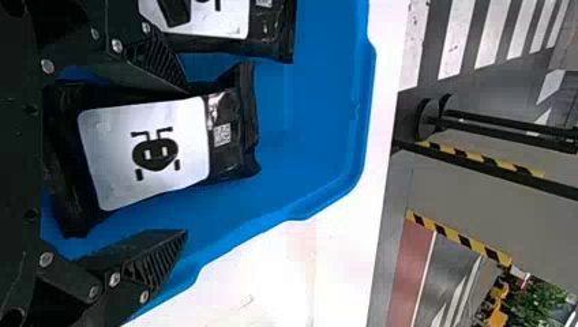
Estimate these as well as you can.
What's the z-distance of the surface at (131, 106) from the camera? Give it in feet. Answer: It's 0.5 ft away.
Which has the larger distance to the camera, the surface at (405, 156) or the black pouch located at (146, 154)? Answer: The surface at (405, 156), I'd say.
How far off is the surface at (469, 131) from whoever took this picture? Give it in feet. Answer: About 6.7 ft.
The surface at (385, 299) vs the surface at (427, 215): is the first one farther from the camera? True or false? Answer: true
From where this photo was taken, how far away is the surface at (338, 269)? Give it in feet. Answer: Roughly 1.5 ft from the viewpoint.
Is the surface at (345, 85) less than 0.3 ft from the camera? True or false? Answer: false
